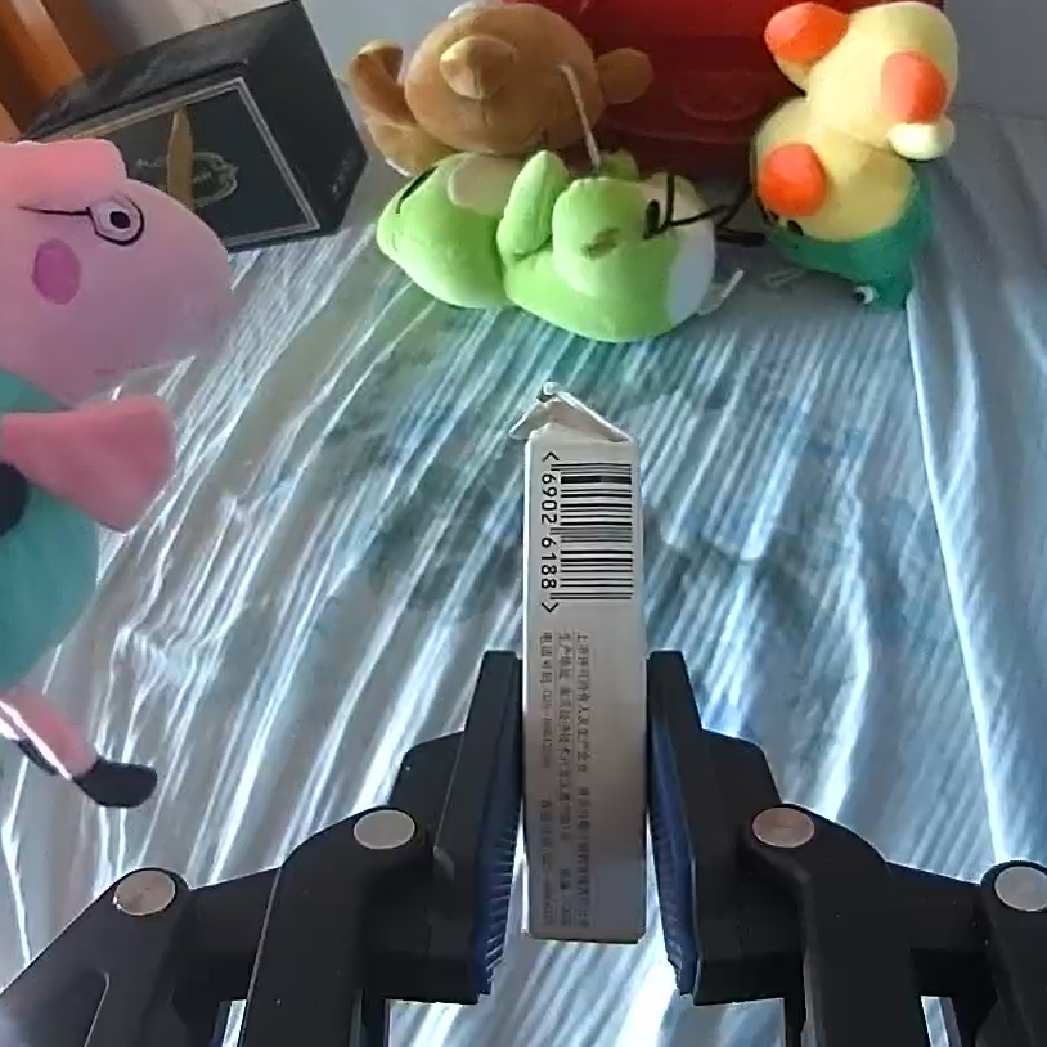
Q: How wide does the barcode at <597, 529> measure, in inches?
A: ~0.4 in
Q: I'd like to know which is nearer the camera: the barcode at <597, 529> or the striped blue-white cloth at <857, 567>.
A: the barcode
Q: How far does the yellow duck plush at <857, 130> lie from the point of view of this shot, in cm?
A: ~38.6 cm
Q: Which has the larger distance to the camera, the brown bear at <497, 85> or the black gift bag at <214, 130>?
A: the black gift bag
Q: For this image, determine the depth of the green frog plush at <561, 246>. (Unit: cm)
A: ~41.3 cm
